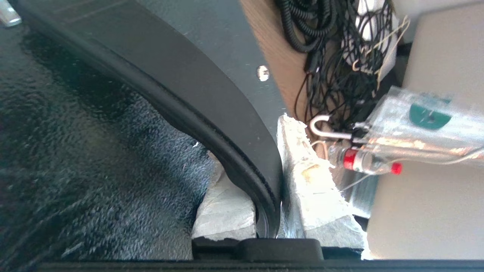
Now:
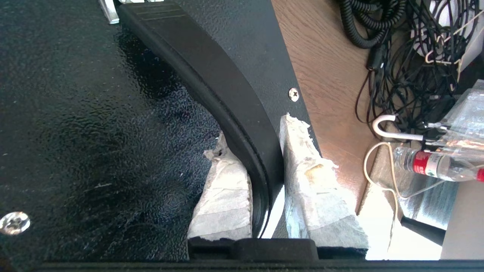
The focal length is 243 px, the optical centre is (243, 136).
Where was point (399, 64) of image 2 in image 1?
[332, 70]
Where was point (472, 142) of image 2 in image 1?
[387, 139]
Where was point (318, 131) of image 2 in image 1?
hidden
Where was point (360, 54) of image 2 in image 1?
[298, 57]
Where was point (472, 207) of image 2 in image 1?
[388, 197]
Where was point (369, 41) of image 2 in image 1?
[307, 46]
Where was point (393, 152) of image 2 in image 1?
[327, 150]
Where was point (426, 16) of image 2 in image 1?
[353, 29]
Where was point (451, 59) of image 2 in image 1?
[372, 70]
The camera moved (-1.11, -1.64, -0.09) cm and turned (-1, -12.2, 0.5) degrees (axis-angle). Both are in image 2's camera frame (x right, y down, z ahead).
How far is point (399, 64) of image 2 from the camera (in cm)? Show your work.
Match in image 1: (332, 70)
Lens distortion: small
Corrected for the turn = (332, 70) rotated by (1, 12.2, -0.5) degrees = (397, 57)
Shift in y = 57 - 64 = -7 px, too small to triangulate
Depth by eye ≈ 61.8 cm
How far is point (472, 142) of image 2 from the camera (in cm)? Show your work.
Match in image 1: (387, 139)
Lens distortion: small
Corrected for the turn = (387, 139) rotated by (1, 12.2, -0.5) degrees = (468, 133)
Shift in y = 133 - 142 = -9 px, too small to triangulate
Depth by eye ≈ 49.1 cm
